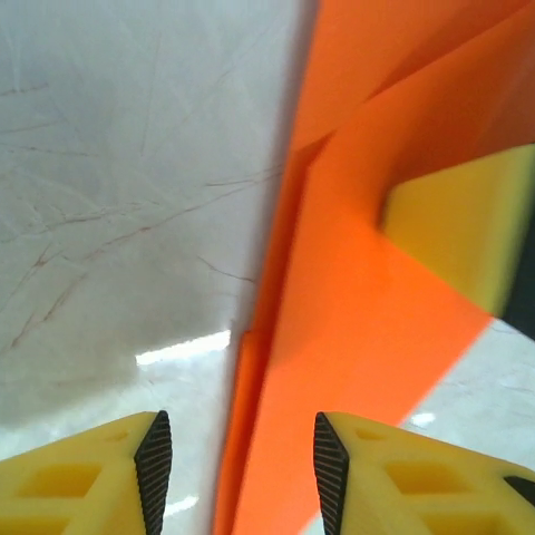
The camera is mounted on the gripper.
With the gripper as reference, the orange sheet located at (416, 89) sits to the right.
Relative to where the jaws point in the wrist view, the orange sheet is 6.5 centimeters up.
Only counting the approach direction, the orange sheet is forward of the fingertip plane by 5.5 centimeters.
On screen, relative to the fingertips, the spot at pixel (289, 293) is higher.
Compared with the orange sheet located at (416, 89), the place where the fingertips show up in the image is lower.
